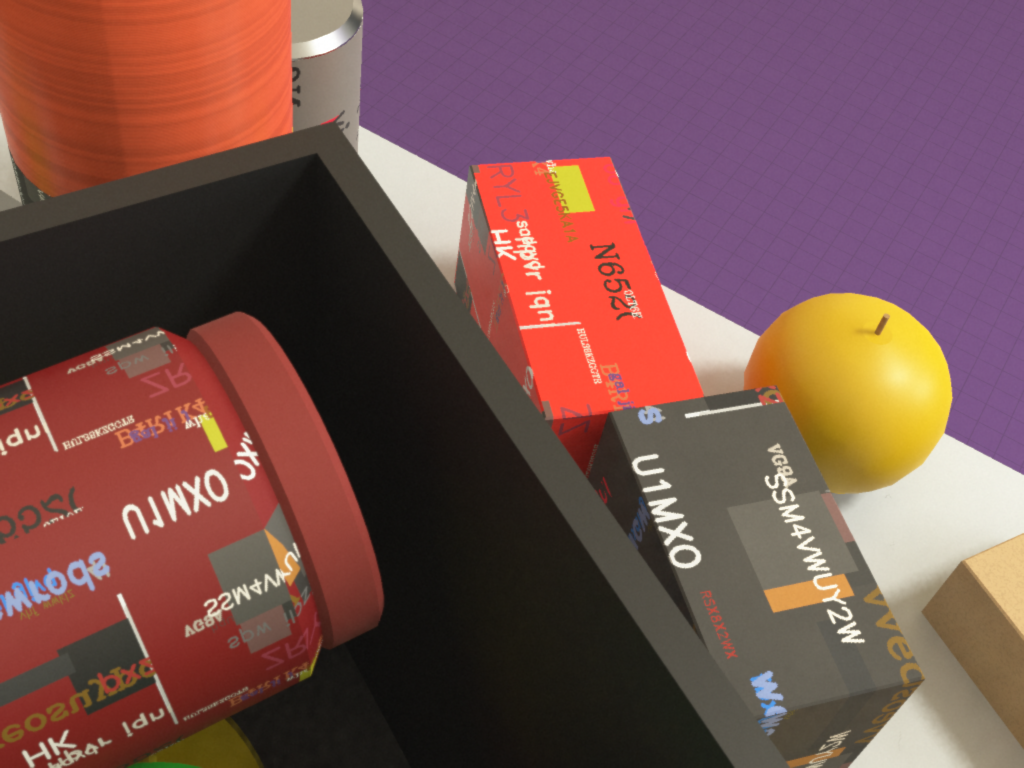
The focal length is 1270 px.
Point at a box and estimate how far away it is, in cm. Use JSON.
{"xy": [569, 295], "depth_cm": 49.1}
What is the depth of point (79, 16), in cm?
32.1
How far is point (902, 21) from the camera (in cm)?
207.7
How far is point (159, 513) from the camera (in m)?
0.241
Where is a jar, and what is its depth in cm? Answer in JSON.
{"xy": [167, 544], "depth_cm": 24.1}
